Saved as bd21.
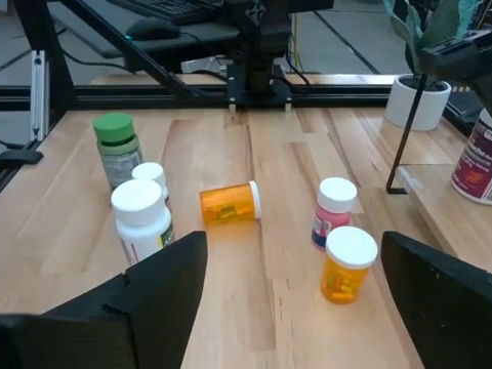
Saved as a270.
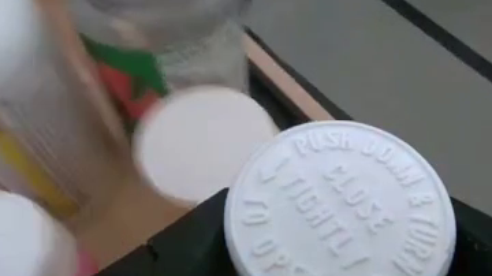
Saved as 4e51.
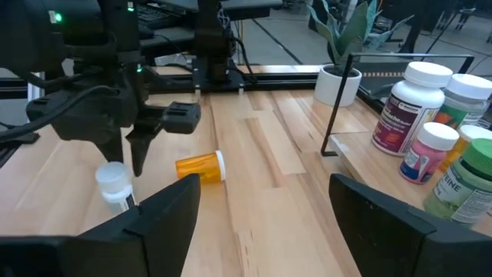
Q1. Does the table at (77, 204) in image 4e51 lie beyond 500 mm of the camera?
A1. No

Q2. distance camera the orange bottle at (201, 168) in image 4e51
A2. Approximately 359 mm

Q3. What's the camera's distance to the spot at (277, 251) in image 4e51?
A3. Approximately 294 mm

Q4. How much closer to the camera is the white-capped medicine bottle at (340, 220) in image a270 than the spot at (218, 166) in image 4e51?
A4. 281 mm

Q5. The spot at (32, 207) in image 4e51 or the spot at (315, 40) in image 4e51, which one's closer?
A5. The spot at (32, 207) in image 4e51

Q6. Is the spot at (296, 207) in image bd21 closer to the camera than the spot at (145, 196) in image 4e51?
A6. No

